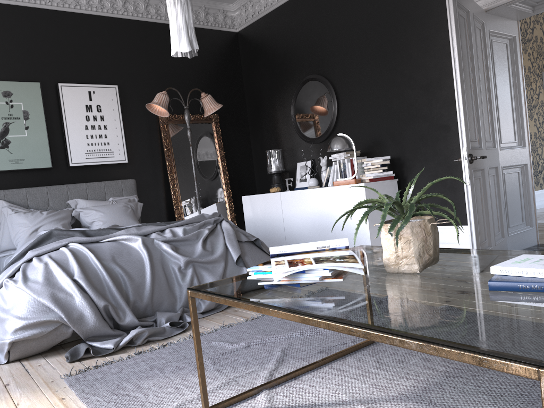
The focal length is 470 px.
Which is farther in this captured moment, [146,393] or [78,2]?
[78,2]

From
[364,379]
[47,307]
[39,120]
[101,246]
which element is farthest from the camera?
[39,120]

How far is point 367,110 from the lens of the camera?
5710 millimetres

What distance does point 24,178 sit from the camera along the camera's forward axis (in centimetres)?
572

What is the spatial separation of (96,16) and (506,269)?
639cm

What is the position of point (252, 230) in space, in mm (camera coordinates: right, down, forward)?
(-290, 245, 6848)

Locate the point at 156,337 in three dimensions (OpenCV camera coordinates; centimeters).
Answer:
(-78, 85, 321)

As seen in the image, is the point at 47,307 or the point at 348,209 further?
the point at 348,209

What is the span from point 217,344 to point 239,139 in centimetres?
505

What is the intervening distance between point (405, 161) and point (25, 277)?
3984 millimetres

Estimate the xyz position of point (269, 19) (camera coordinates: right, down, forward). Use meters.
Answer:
(-0.04, -2.86, 6.97)

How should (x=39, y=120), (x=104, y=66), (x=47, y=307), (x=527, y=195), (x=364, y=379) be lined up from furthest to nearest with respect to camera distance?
(x=104, y=66) > (x=39, y=120) > (x=527, y=195) > (x=47, y=307) > (x=364, y=379)

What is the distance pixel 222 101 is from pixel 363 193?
3.34 metres

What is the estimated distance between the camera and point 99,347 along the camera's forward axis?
3.15 m

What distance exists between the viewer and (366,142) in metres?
5.79

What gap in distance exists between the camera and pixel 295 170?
6.92 meters

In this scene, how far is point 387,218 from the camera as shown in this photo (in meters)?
5.24

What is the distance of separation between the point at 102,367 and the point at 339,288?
1.82 metres

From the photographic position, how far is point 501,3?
4313 millimetres

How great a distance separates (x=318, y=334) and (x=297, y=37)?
15.8 feet

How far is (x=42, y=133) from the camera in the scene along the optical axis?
229 inches

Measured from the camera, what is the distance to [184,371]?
102 inches

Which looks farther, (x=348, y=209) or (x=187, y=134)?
(x=187, y=134)
